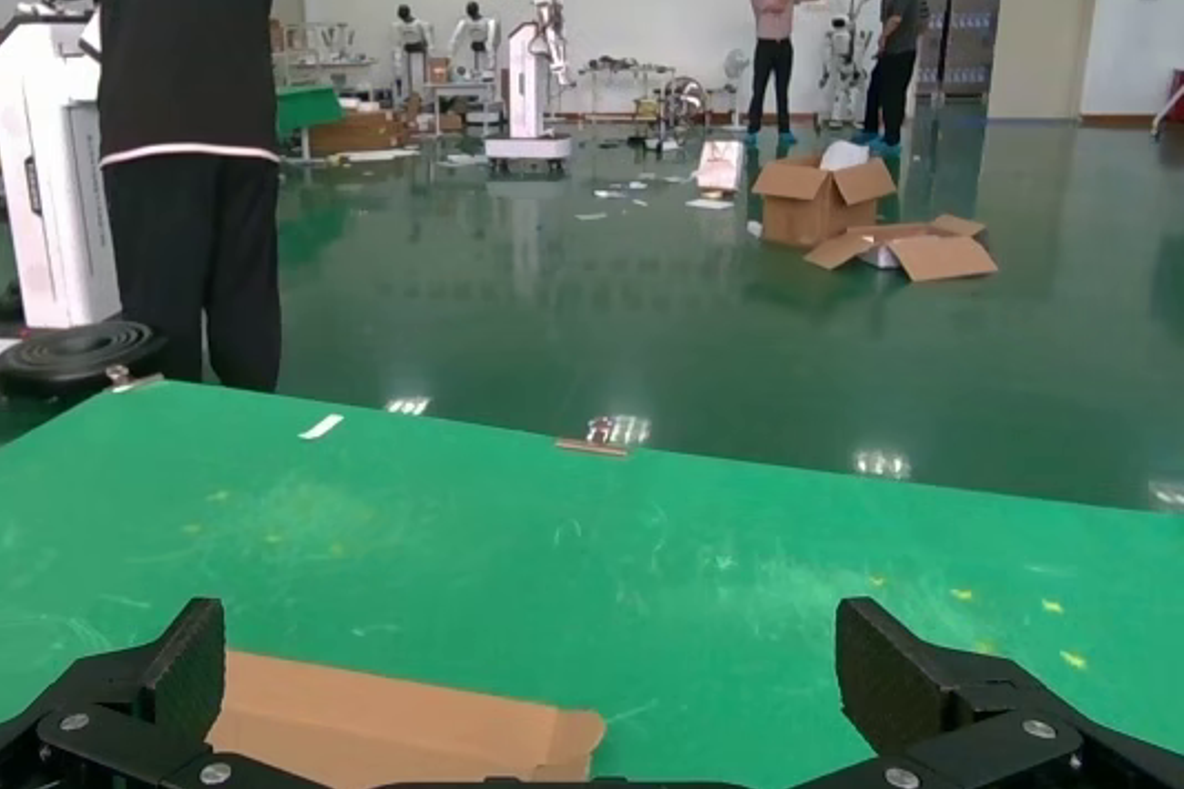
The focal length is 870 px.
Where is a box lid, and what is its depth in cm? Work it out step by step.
Location: (930, 258)
Edges: (899, 258), (989, 258)
Apparent size = 989 - 899 = 90 px
True size ≈ 35.0 cm
Depth = focal length · true size / apparent size = 870 · 35.0 / 90 = 338.3 cm
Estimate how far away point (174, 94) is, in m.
1.702
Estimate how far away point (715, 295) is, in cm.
330.6
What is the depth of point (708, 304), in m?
3.227
